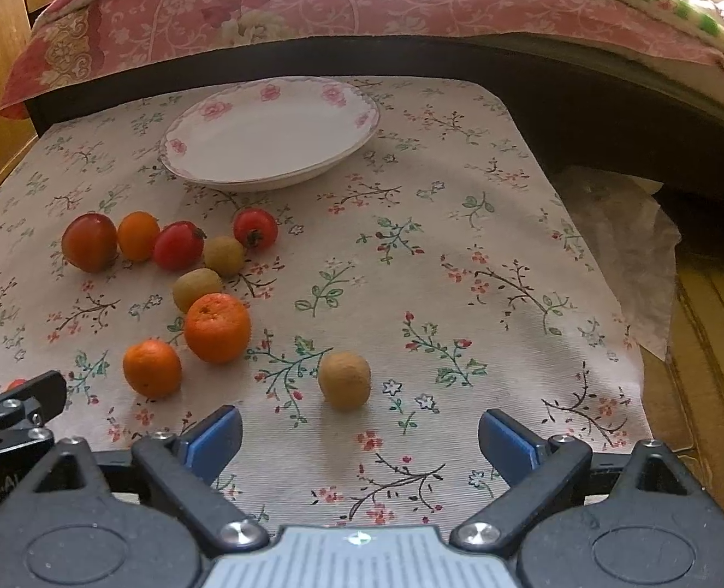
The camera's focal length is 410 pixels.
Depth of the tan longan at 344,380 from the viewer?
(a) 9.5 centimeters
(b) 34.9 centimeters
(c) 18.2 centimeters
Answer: c
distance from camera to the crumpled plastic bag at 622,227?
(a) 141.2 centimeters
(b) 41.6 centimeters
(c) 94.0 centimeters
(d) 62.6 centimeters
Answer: d
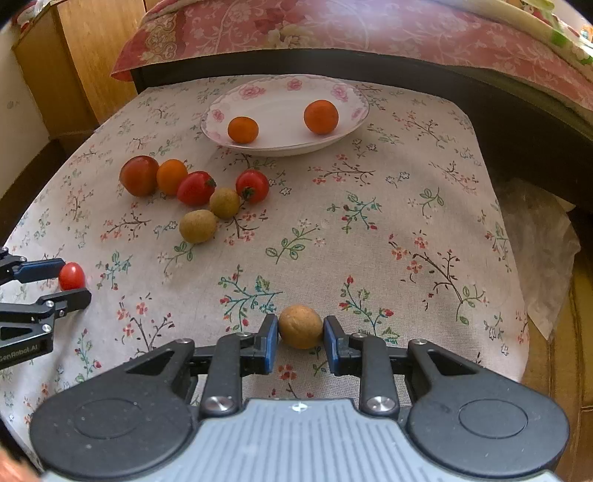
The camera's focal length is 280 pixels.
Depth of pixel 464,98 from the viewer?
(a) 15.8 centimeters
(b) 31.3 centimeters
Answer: b
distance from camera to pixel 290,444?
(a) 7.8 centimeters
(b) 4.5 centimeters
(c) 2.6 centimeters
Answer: b
